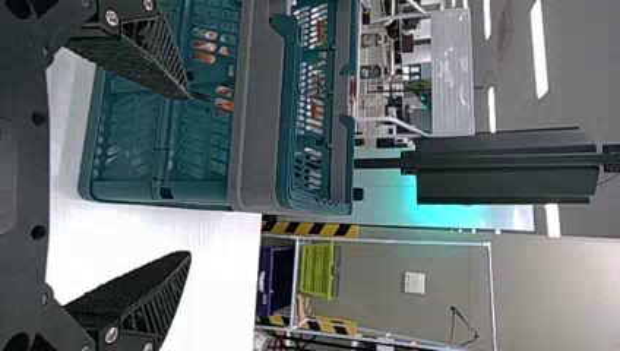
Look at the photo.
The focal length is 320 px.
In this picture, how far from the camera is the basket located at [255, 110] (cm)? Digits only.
28.6
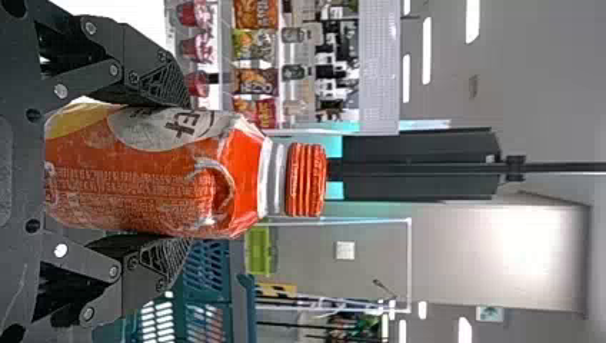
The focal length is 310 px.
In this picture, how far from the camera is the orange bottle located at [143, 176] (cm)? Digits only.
13.6
